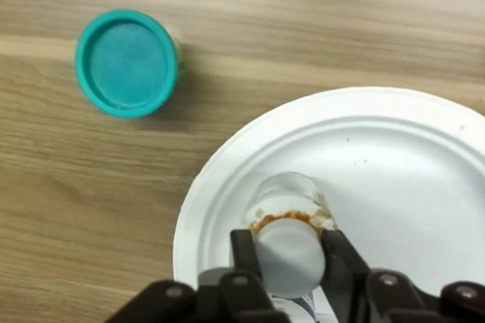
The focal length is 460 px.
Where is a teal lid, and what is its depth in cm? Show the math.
Location: (125, 57)
Opposite edges: (126, 10), (126, 117)
Size in pixels = 117 - 10 = 107 px
Physical size ~ 5.0 cm
Distance = focal length * physical size / size in pixels = 460 * 5.0 / 107 = 21.5 cm
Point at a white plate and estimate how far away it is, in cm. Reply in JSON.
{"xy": [434, 184], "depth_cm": 26.2}
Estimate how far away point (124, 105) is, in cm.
23.1
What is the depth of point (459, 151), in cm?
24.2
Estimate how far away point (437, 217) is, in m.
0.27
